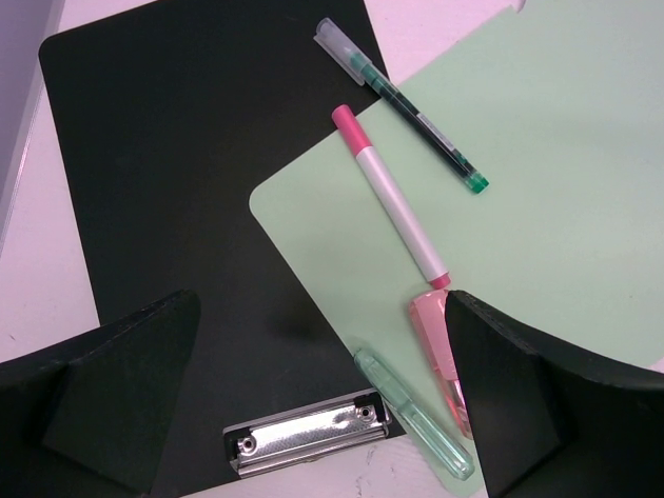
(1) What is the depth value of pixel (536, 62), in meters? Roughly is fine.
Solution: Maybe 0.25 m.
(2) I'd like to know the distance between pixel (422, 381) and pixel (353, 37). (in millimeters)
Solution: About 216 mm.
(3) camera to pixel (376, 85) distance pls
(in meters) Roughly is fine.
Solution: Pixel (376, 85) sits about 0.25 m away.
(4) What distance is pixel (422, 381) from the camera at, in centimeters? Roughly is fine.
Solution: Looks like 24 cm.
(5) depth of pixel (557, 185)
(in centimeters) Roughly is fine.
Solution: Its depth is about 24 cm.
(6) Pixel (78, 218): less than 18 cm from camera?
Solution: no
